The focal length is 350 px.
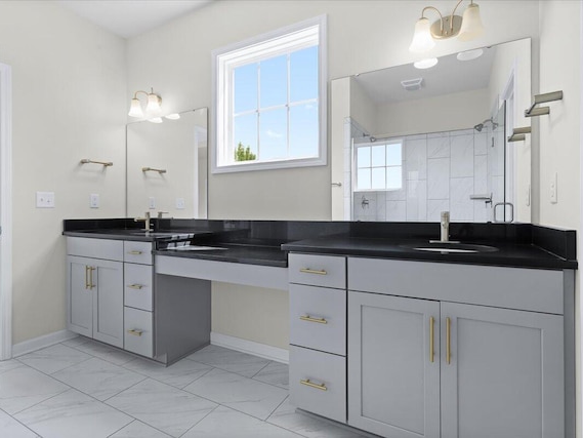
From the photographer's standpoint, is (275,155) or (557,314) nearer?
(557,314)

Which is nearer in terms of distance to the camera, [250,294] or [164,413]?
[164,413]

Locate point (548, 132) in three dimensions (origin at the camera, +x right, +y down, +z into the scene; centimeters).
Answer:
(109, -36, 145)

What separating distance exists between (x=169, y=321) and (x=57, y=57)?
2.22 m

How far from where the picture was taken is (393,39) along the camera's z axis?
198 centimetres

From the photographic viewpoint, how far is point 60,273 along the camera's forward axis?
2.73m

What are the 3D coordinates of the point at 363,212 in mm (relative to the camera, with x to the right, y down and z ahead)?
(426, -37, 2049)

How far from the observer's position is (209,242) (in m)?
2.46

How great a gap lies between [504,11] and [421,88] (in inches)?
19.7

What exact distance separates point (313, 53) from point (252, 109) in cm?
59

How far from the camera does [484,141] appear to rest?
1.76 metres

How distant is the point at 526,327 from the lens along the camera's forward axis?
115 centimetres

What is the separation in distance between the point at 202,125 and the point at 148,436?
6.75 feet

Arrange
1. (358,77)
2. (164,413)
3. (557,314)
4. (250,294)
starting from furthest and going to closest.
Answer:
(250,294), (358,77), (164,413), (557,314)

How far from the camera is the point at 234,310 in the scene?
8.37 ft

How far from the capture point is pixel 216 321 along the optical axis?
2.63 metres

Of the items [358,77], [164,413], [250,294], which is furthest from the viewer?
[250,294]

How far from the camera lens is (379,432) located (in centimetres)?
140

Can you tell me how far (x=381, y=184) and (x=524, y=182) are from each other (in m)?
0.68

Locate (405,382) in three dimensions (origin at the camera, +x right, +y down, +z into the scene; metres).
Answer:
(0.44, 0.63, 1.34)

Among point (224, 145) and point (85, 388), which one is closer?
point (85, 388)

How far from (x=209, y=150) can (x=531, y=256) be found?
220 centimetres

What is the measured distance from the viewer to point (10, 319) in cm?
241
